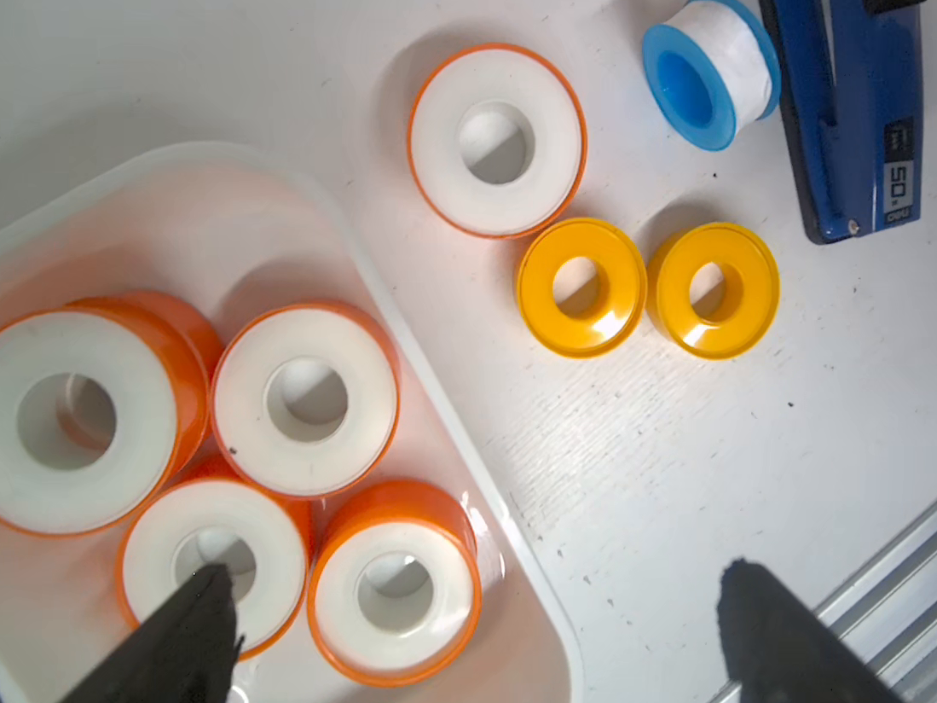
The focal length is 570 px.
**Please report the distance between the fingertips and the white storage box at (195, 223). Use m.**
0.191 meters.

**From where the fingers are now, what move reaches the blue-white tape roll at (707, 53)? Give all three directions. Use m.**
0.075 meters right; 0.060 meters up; 0.153 meters forward.

**How far forward is the orange-rimmed roll at (395, 589), measured from the fingertips along where the gripper points, in m?**
0.104 meters.

**I need to center on the orange-rimmed roll at (395, 589). Shift left or right?**
Left.

